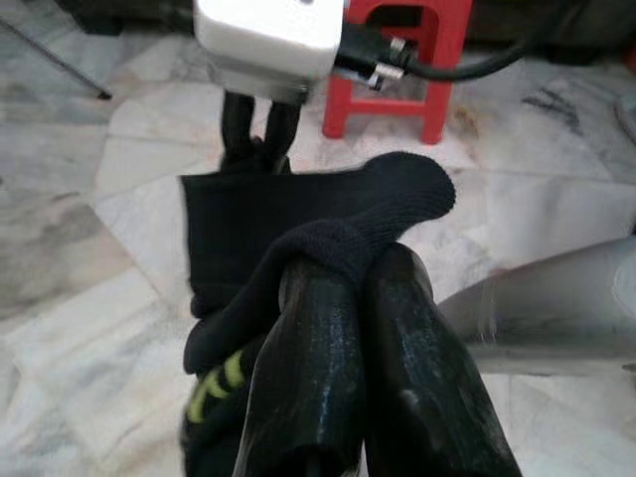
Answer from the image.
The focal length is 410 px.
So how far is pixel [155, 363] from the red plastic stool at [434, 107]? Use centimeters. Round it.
About 88 cm.
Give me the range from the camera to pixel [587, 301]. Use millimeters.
About 247 mm.
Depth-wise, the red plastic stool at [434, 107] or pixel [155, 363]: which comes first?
Pixel [155, 363].
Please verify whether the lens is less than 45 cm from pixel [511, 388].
No.
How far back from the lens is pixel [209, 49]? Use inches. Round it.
About 5 in.
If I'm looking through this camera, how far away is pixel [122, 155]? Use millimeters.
About 1083 mm.
